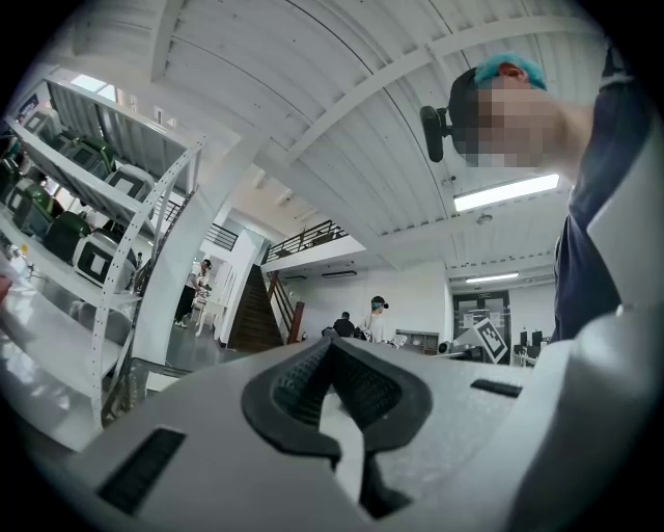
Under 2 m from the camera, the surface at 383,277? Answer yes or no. no
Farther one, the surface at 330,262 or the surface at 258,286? surface at 258,286
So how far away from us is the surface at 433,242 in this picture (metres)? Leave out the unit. 2.60
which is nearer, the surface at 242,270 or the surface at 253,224 surface at 242,270
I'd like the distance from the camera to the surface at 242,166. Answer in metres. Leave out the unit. 1.15
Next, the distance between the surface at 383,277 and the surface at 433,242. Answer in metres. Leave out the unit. 1.55
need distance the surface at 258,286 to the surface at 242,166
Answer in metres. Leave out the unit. 4.66
